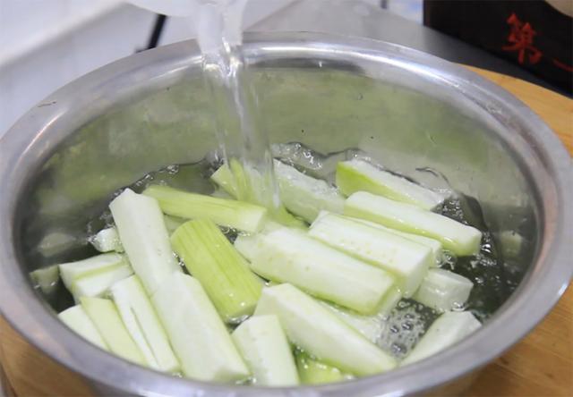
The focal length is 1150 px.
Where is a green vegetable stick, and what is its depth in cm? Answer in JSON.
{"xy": [320, 269], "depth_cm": 50.4}
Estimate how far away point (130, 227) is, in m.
0.542
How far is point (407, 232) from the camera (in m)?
0.540
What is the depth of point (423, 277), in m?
0.516
